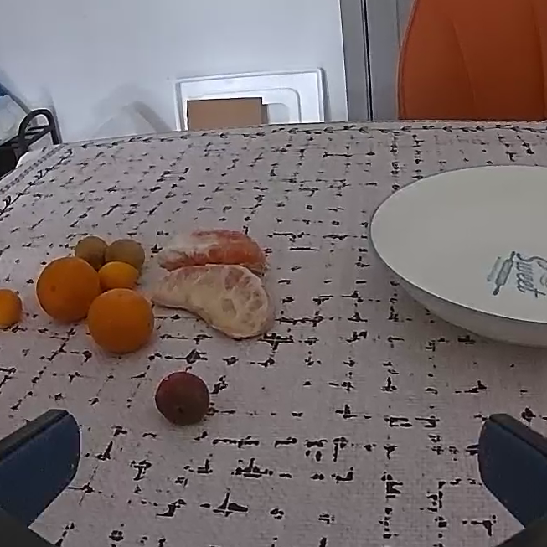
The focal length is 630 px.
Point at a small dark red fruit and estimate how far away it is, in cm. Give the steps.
Pixel: (181, 396)
Opposite edges: (155, 398), (209, 398)
Apparent span = 209 - 155 = 54 px
Actual span ≈ 2.7 cm
Depth = focal length × actual span / apparent span = 630 × 2.7 / 54 = 31.5 cm
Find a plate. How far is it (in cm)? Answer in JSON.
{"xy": [530, 256], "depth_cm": 39.4}
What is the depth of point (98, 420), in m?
0.305
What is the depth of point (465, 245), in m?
0.409
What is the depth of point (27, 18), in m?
1.898
